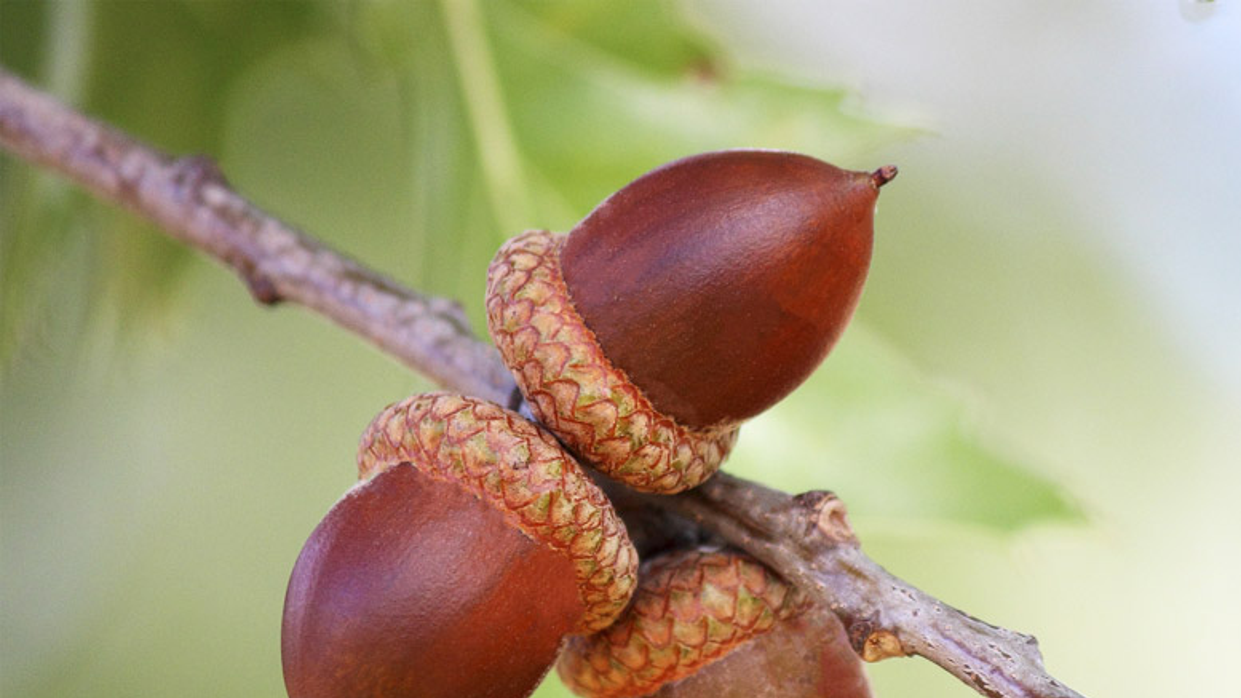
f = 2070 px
Now find how far the scaly acorn cap located at (513, 484) is from point (364, 569). Give it in cm. Digits only.

1.0

Between point (660, 682) and point (780, 203), how far is it? Give it in cm. Digits only.

2.9

In this image, is the scaly acorn cap located at (513, 484) over 18 cm away from the camera?

no

distance from camera to point (449, 363)? Give it in cm. Digits only.

12.8

